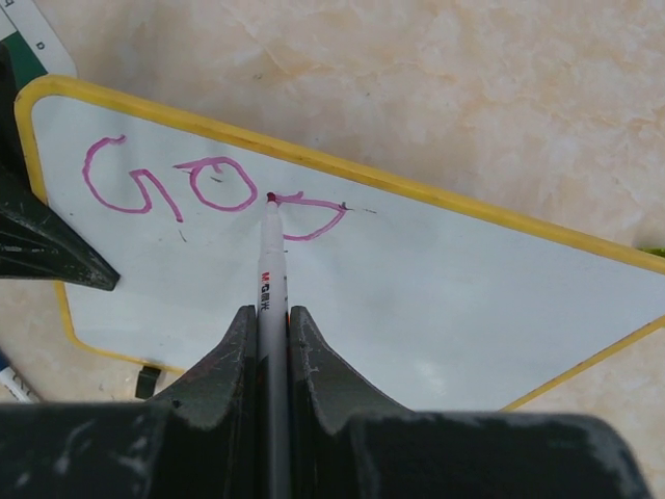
- true distance point [151, 80] to point [84, 294] (millimeters): 171
- Distance (point [531, 42], point [182, 348]) (millimeters): 366
- point [630, 404] depth estimate (millimeters): 407
- larger camera distance point [319, 305] or point [82, 222]: point [319, 305]
- point [151, 80] distance from lens (millimeters): 324
